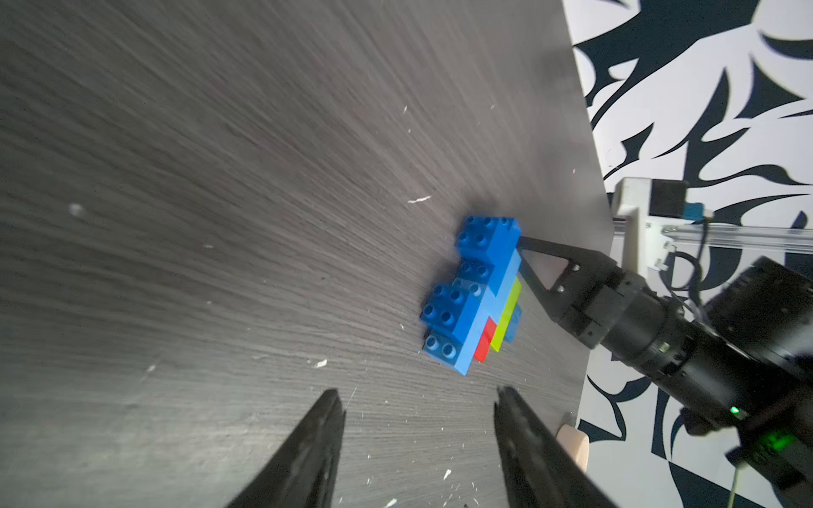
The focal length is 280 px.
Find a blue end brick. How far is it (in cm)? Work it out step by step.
Position in the image: (489, 235)
Endpoints: (460, 232), (516, 245)
Span in pixels = sqrt((516 - 460)^2 + (245 - 232)^2) = 57 px
Real span: about 4.7 cm
Distance = focal length * real span / span in pixels = 280 * 4.7 / 57 = 23.1 cm
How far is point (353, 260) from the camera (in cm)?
16.8
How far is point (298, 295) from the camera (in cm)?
14.6
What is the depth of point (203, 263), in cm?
11.5
